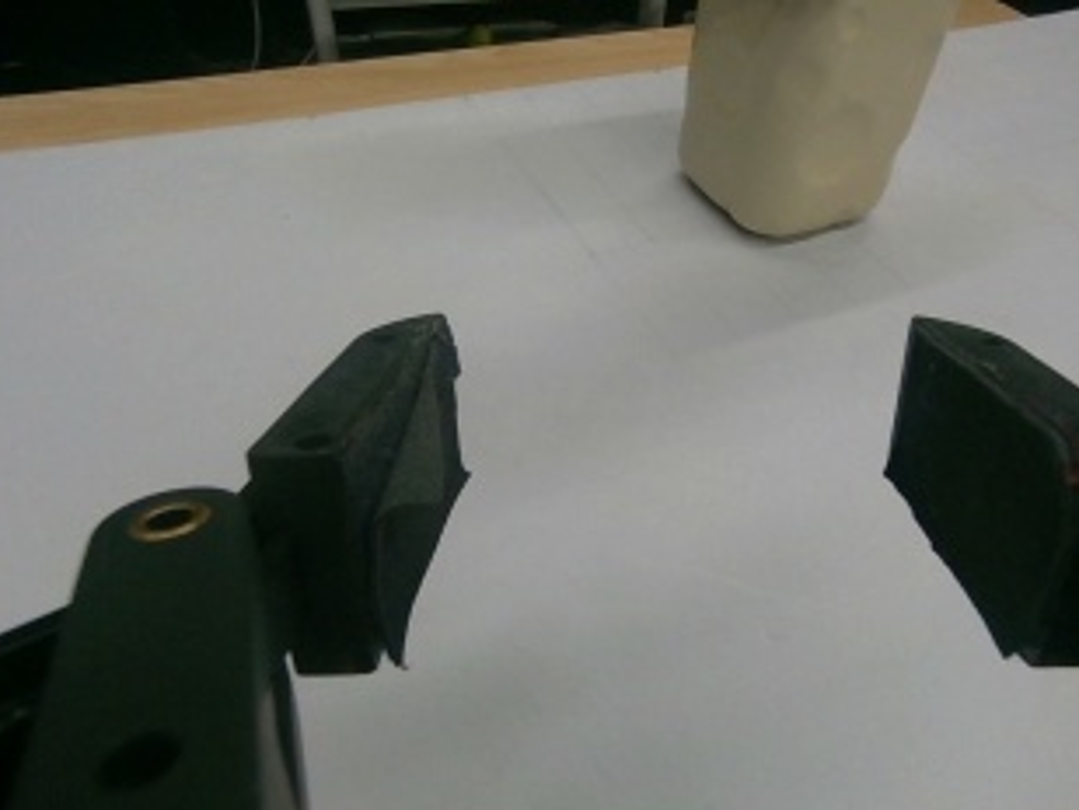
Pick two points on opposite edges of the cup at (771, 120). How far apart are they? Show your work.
Actual size ≈ 9.8 cm
Edges: (682, 120), (913, 120)
Apparent size = 913 - 682 = 231 px
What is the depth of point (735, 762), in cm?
18.7
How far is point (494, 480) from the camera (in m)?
0.236
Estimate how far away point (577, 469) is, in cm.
24.3
